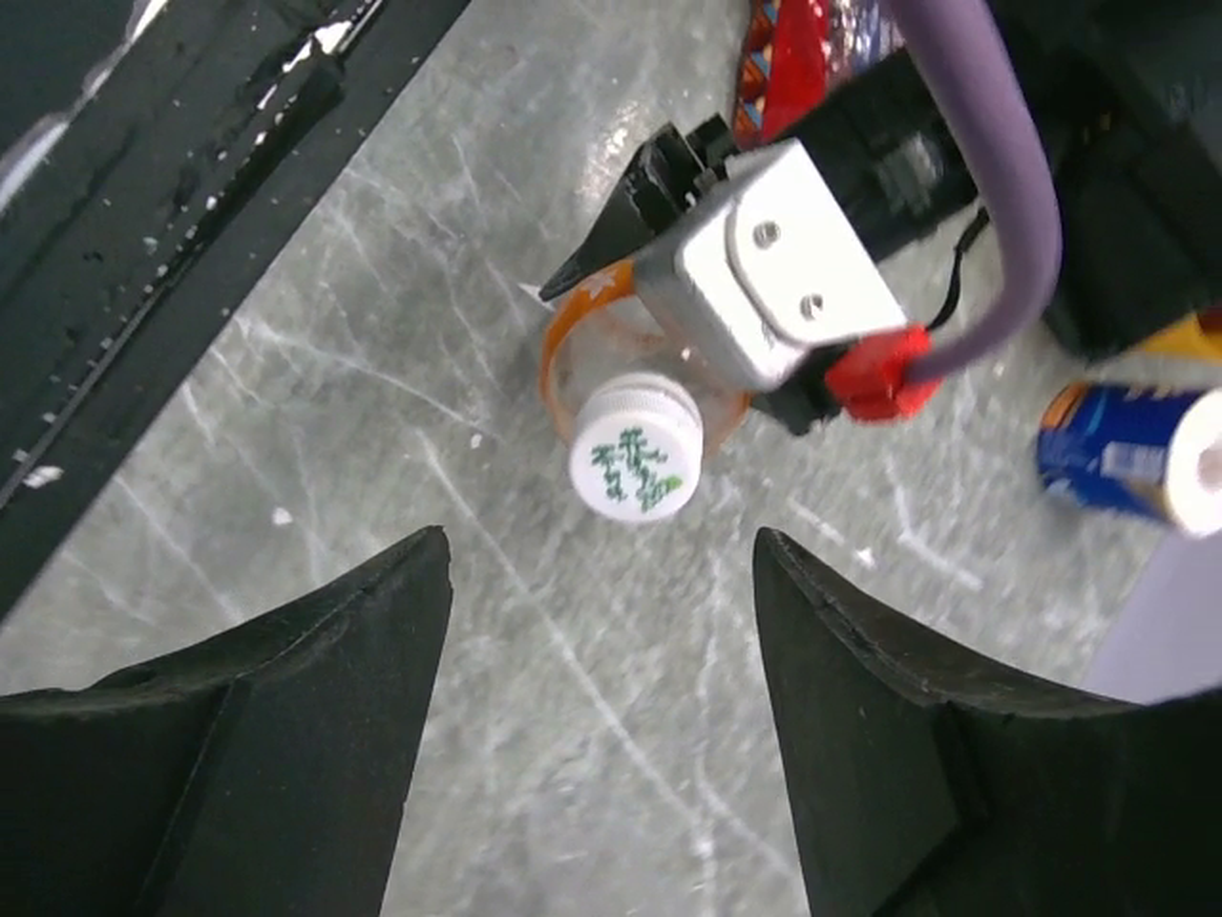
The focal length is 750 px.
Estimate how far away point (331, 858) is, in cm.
9.2
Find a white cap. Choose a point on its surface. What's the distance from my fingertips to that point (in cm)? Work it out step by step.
Where the fingertips would meet: pixel (598, 547), depth ≈ 14.9 cm
White cap: pixel (638, 430), depth ≈ 16.0 cm
Ahead = object depth - fingertip depth = 16.0 - 14.9 = 1.1 cm
Right of the fingertips ≈ 0.8 cm
Down from the fingertips ≈ -2.3 cm
Straight-line distance = √(ahead² + right² + down²) = √(1.1² + 0.8² + (-2.3)²) = 2.7 cm
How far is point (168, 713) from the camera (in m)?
0.061
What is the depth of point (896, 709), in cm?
7.0
